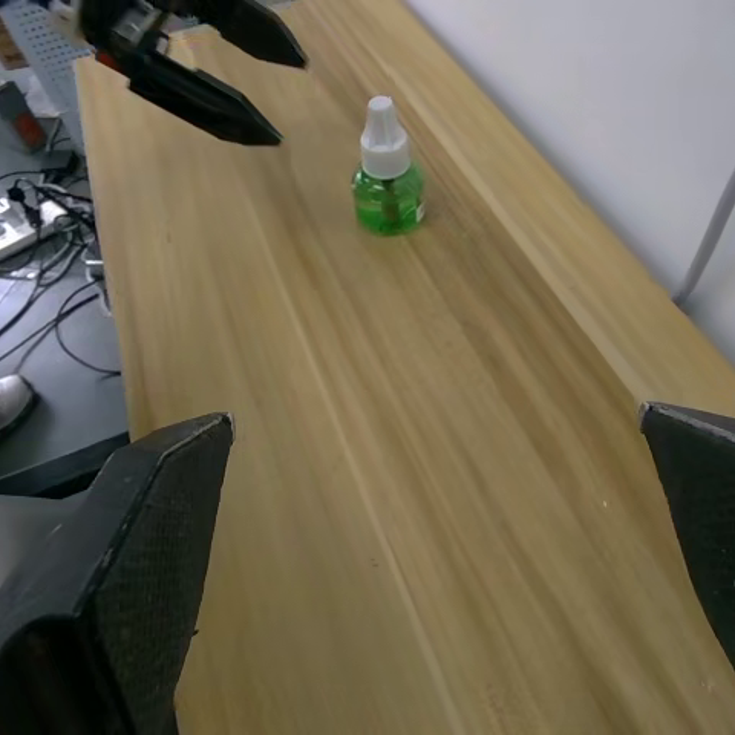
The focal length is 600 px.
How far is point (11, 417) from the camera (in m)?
1.006
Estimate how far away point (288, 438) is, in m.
0.291
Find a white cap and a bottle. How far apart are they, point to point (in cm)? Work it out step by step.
White cap: at (383, 138), depth ≈ 33.4 cm
Bottle: at (386, 184), depth ≈ 34.7 cm
Offset across the image ≈ 2.2 cm
Depth offset = 34.7 - 33.4 = 1.3 cm
Distance = √(offset across the image² + depth offset²) = √(2.2² + 1.3²) = 2.6 cm
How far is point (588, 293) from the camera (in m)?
0.327
